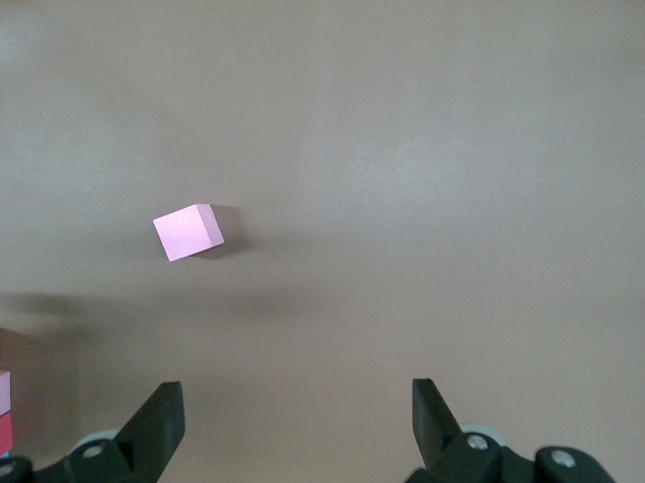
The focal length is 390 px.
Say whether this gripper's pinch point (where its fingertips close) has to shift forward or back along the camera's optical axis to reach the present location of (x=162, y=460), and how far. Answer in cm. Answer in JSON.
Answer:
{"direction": "back", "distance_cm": 3.5}

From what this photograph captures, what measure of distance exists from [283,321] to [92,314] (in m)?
0.29

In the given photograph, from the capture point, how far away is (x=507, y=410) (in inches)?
22.70

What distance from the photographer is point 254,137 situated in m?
0.55

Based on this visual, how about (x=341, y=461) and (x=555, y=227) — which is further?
(x=341, y=461)

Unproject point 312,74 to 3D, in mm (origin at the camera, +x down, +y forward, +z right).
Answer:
(-233, 537, -17)

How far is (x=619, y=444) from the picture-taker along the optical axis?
57.5 centimetres

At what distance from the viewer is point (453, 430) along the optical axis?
0.378 ft

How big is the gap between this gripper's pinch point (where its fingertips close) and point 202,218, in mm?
380

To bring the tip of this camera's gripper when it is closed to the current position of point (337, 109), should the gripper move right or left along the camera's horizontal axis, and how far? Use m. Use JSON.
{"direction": "right", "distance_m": 0.028}

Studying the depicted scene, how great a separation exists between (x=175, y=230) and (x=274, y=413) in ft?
1.02

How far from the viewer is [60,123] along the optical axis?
556 millimetres

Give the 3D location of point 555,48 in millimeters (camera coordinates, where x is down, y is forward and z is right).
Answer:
(-263, 522, 312)

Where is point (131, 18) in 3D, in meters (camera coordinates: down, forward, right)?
(-0.313, 0.537, -0.269)

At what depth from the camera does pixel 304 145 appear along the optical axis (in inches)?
21.54

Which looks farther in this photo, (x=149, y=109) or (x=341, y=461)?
(x=341, y=461)

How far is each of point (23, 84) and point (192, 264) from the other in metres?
0.35

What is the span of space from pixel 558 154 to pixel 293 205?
1.231 ft

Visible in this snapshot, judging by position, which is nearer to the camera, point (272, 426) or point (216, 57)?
point (216, 57)

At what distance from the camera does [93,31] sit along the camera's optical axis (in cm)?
54.1

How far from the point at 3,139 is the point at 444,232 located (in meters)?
0.65

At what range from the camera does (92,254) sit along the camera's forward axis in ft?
1.88

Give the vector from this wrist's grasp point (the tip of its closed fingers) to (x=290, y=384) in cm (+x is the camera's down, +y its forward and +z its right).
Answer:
(15.3, 42.0, -4.1)

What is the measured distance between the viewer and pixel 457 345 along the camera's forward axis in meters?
0.57

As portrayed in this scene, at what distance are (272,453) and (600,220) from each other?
0.59 metres
